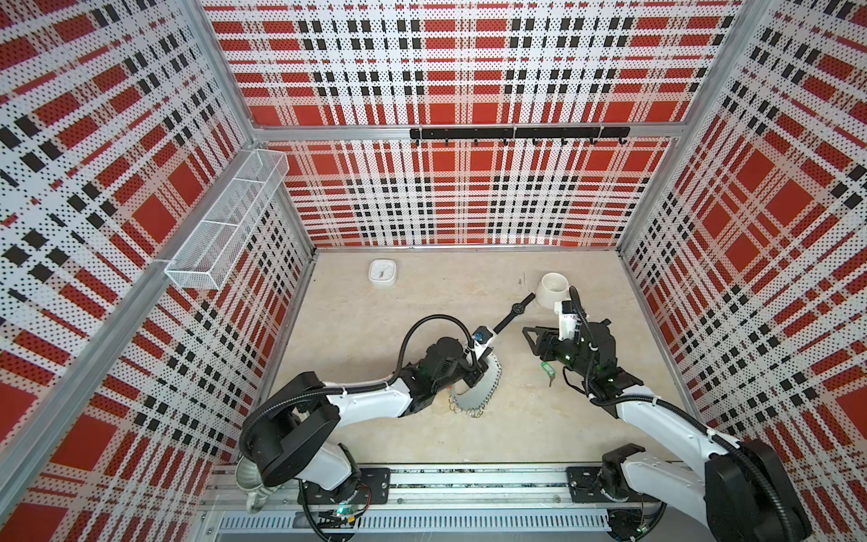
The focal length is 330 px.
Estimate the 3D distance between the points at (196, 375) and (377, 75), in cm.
82.3
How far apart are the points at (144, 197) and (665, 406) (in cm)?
99.2
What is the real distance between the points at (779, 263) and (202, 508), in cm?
133.7
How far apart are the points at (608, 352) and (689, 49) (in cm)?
75.5
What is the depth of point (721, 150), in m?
0.824
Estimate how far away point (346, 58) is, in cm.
79.7
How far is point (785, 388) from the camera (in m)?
0.669
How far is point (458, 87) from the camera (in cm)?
85.1
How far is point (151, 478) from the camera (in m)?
0.617
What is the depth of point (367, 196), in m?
1.130
